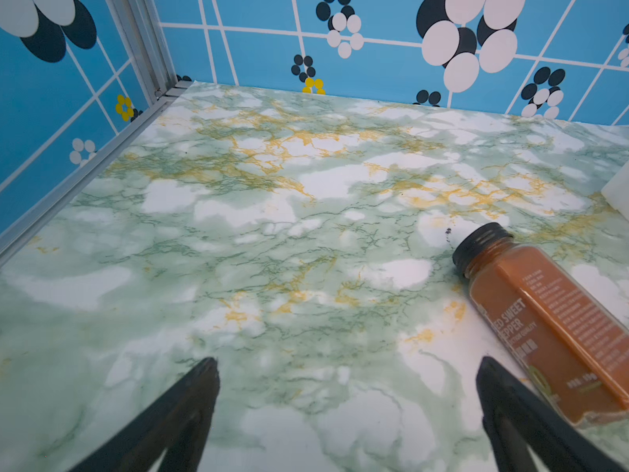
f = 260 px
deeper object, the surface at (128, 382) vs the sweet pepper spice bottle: The surface at (128, 382).
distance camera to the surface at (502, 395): 7.6 centimeters.
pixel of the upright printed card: No upright printed card in this image.
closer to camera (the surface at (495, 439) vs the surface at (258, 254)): The surface at (495, 439).
